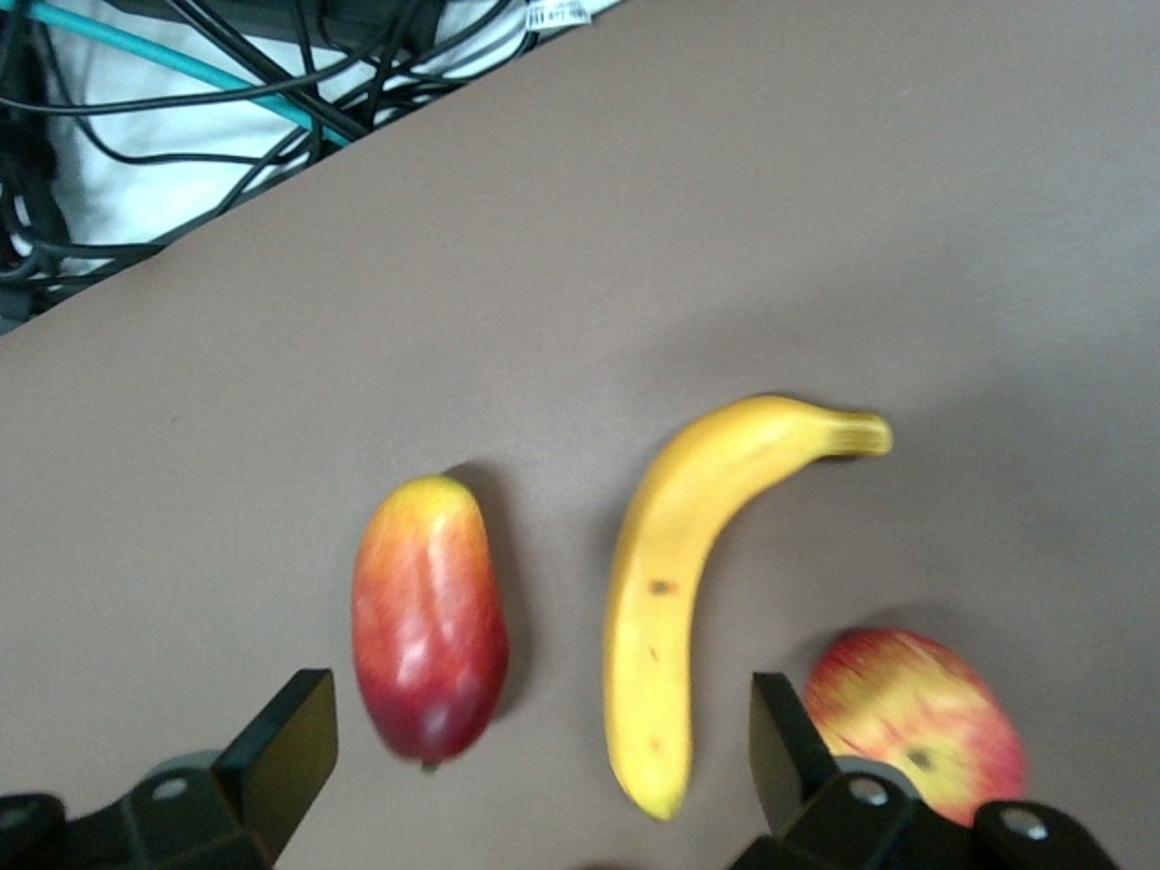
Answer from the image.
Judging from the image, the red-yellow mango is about 11.3 cm long.
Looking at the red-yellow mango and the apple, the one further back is the red-yellow mango.
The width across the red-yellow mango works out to 6.5 cm.
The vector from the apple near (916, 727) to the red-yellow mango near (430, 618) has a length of 18.2 cm.
